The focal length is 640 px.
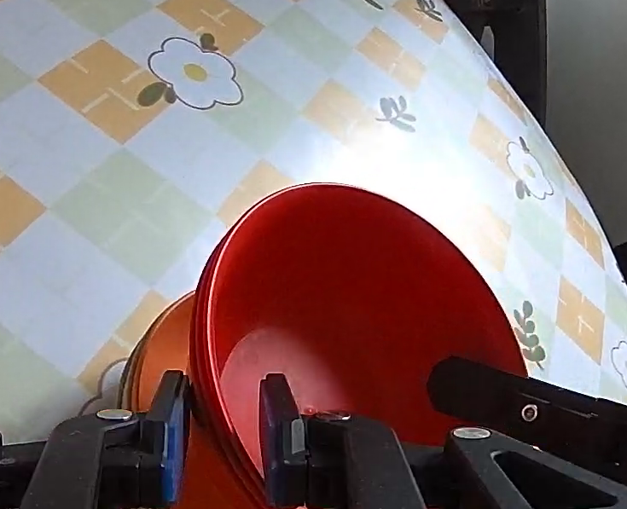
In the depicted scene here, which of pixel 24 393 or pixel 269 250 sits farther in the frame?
pixel 24 393

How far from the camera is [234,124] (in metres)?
0.365

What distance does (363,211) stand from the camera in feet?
0.675

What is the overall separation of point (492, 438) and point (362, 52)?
43.6 centimetres

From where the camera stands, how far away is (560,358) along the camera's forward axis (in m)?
0.445

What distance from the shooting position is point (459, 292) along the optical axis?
0.213 metres

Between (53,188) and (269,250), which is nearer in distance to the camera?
(269,250)

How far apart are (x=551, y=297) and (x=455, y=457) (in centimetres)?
41.5

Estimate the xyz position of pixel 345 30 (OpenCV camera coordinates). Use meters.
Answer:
(0.030, -0.180, 0.494)

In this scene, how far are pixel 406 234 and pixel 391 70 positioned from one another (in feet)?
1.062

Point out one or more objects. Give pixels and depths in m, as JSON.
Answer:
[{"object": "red bowl", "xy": [353, 308], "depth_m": 0.220}]

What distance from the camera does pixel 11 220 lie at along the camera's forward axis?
0.255 metres

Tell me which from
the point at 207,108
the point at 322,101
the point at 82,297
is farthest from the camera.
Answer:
the point at 322,101

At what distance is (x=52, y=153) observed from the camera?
0.283 meters

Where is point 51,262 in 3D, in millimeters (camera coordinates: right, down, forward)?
(-112, 4, 257)

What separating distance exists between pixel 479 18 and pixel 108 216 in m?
0.716

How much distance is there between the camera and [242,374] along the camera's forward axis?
199mm

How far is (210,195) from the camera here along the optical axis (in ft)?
1.075
